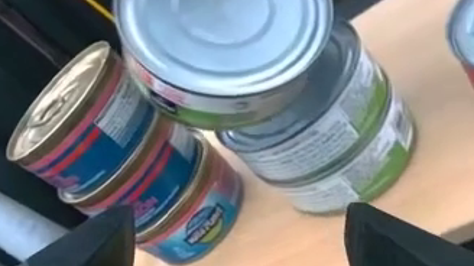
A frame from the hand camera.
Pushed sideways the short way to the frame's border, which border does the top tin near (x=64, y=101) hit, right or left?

left

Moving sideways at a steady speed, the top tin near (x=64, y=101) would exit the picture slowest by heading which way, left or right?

right

